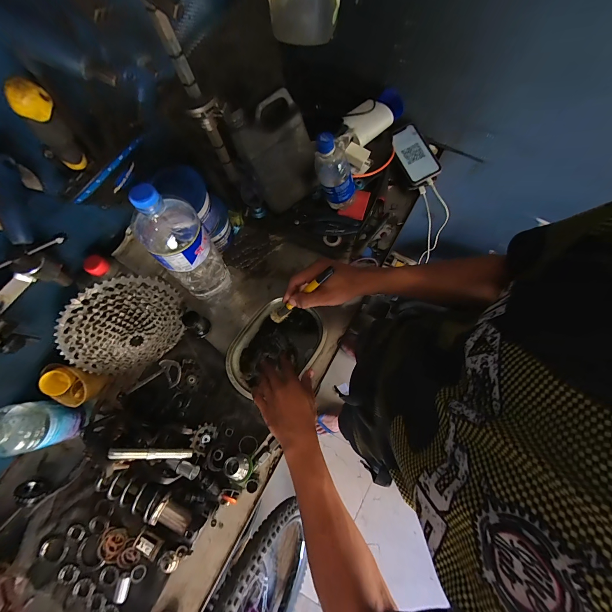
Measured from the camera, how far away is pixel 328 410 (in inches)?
52.50

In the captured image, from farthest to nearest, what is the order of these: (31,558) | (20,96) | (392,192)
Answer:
1. (392,192)
2. (31,558)
3. (20,96)

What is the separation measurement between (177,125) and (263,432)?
543 mm

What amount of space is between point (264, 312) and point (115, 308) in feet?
0.858

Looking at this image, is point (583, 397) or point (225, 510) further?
point (225, 510)

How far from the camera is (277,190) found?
0.583m

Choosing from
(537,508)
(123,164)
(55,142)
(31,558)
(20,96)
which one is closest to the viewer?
(537,508)

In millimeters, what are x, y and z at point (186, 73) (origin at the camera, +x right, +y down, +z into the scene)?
(-165, -320, 390)

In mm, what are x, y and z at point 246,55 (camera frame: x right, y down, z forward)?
(-118, -499, 565)

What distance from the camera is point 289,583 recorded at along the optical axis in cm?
111.5

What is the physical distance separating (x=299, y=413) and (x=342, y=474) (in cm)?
101.2

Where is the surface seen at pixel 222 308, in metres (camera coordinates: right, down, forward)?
(-0.183, 0.006, 0.621)

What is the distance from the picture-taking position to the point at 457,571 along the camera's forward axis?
213mm

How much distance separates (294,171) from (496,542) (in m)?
0.591

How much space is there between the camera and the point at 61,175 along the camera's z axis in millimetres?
358

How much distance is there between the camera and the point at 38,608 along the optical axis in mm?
458

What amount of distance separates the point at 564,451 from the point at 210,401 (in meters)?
0.524

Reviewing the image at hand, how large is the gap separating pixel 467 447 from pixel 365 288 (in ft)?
0.883

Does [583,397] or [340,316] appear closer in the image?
[583,397]

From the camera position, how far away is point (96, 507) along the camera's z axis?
50.2cm

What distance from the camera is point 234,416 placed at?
0.550 metres

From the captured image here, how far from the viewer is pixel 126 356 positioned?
1.672 ft

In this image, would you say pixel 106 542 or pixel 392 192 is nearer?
pixel 106 542
